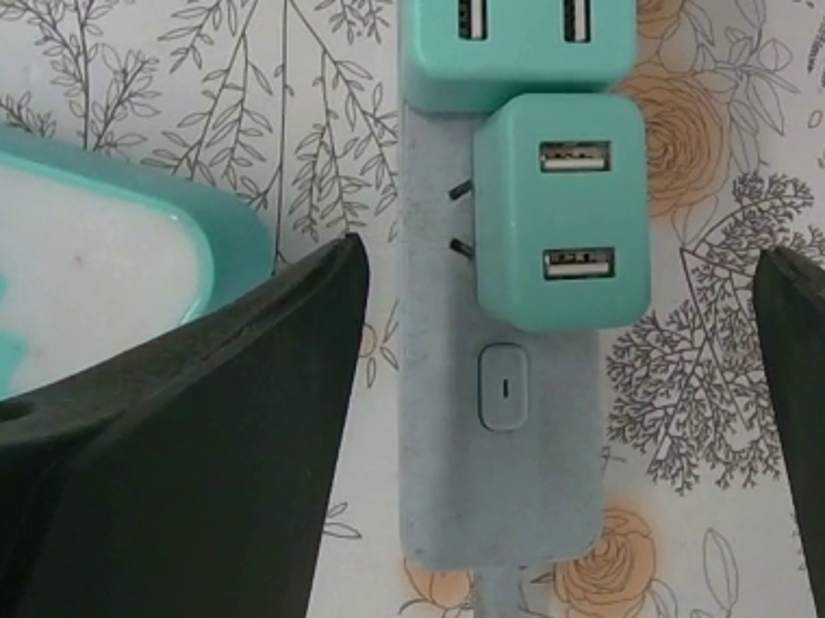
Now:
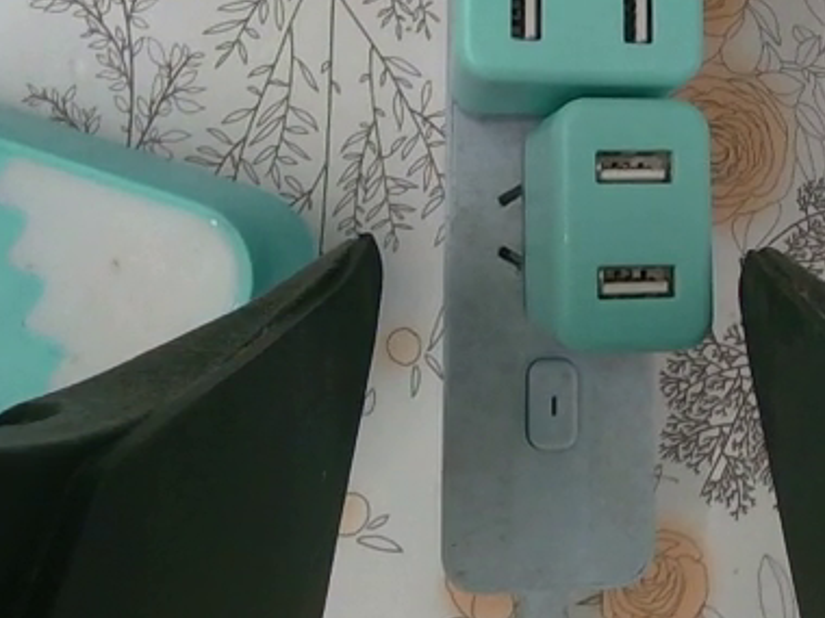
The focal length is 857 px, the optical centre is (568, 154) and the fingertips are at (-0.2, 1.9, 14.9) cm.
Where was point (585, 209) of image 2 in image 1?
[530, 197]
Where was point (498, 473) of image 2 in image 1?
[453, 455]
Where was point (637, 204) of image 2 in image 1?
[579, 192]
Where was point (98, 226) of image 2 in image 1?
[61, 224]
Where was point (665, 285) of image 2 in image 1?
[606, 266]
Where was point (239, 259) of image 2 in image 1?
[201, 254]
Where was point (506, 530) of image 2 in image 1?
[462, 509]
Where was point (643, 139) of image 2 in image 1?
[584, 131]
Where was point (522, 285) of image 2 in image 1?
[473, 274]
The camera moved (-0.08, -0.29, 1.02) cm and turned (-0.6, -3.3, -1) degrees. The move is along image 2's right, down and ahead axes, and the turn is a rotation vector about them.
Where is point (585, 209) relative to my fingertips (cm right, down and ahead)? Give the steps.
In image 1: (530, 197)
Lens distortion: small
Corrected for the turn = (530, 197) rotated by (0.6, 3.3, 1) degrees = (579, 188)
Parallax in y = 188 - 209 = -21 px
Pixels from centre = 188 - 154 = 34 px
Depth = (focal length * move down - pixels from centre * move ahead) / parallax = (857 * (-0.29) - 34 * 1.02) / (-21) = (-248.53 - 34.68) / (-21) = -283.21 / (-21) = 13.5 cm
Right of the camera = (x - centre x) * depth / focal length = (585 - 568) * 13.5 / 857 = 0.3 cm
Down from the camera = (y - centre y) * depth / focal length = (209 - 154) * 13.5 / 857 = 0.9 cm
From the fingertips = (right, down, depth) - fingertips = (0.3, 0.9, 13.5) - (-0.2, 1.9, 14.9) = (0.5, -1.0, -1.4) cm
Is that point where the fingertips would close? maybe
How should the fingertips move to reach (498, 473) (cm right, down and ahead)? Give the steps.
In image 1: (453, 455)
Lens distortion: small
Corrected for the turn = (453, 455) rotated by (0.6, 3.3, 1) degrees = (498, 442)
Parallax in y = 442 - 473 = -31 px
Pixels from centre = 442 - 154 = 288 px
Depth = (focal length * move down - pixels from centre * move ahead) / parallax = (857 * (-0.29) - 288 * 1.02) / (-31) = (-248.53 - 293.76) / (-31) = -542.29 / (-31) = 17.5 cm
Right of the camera = (x - centre x) * depth / focal length = (498 - 568) * 17.5 / 857 = -1.4 cm
Down from the camera = (y - centre y) * depth / focal length = (473 - 154) * 17.5 / 857 = 6.5 cm
From the fingertips = (right, down, depth) - fingertips = (-1.4, 6.5, 17.5) - (-0.2, 1.9, 14.9) = (-1.2, 4.6, 2.6) cm
Is that point where the fingertips would close? no
